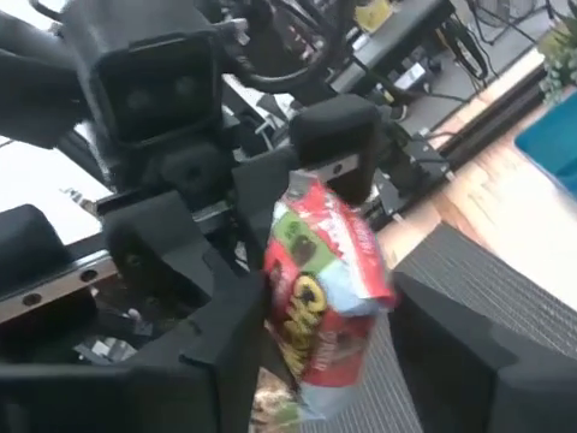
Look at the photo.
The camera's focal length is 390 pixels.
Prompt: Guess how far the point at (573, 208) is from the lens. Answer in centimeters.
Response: Close to 41 cm.

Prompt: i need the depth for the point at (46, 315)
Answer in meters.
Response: About 0.15 m.

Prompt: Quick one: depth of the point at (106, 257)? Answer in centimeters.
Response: It's 15 cm away.

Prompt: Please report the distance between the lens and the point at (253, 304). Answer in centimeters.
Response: That's 8 cm.

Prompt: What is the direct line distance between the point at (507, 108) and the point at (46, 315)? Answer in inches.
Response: It comes to 26 in.

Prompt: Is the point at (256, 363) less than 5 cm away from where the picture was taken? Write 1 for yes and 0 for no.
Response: 0

